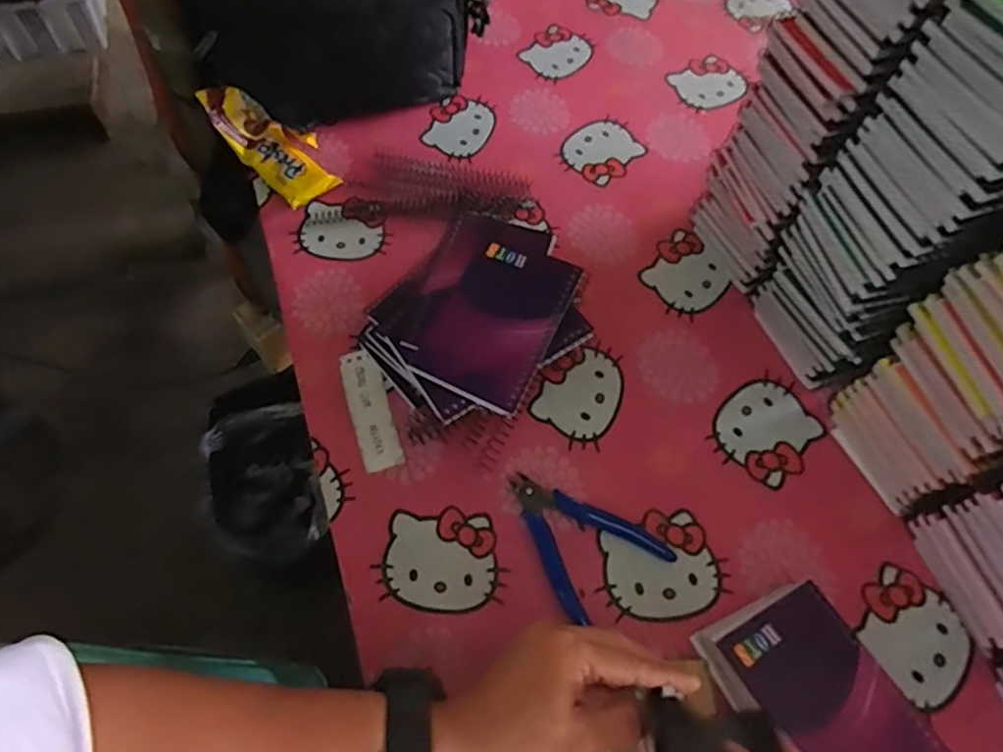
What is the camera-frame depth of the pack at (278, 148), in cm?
63.3
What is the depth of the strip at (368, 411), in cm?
52.6
